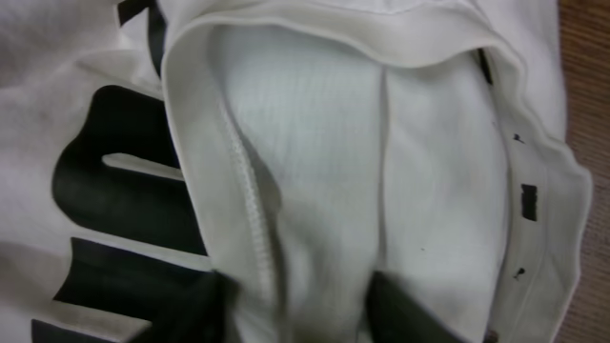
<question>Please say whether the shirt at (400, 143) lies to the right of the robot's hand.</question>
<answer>yes</answer>
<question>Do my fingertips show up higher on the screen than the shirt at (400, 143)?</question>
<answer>no</answer>
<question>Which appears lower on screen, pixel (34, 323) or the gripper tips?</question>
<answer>pixel (34, 323)</answer>
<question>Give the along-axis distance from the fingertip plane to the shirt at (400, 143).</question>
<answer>0.9 cm</answer>
